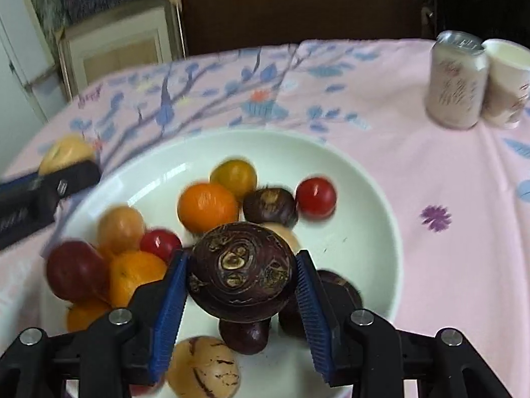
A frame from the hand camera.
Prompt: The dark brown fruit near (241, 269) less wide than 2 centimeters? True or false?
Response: false

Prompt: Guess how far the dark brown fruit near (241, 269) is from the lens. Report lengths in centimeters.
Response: In camera coordinates, the dark brown fruit near (241, 269) has a depth of 10.4 centimeters.

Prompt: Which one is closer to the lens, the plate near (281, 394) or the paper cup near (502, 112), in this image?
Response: In the comparison between the plate near (281, 394) and the paper cup near (502, 112), the closer to the camera is the plate.

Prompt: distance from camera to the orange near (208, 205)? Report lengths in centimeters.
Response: Seen from the camera, the orange near (208, 205) lies at a depth of 20.8 centimeters.

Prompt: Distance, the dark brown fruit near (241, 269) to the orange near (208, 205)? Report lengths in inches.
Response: The direct distance between the dark brown fruit near (241, 269) and the orange near (208, 205) works out to 4.2 inches.

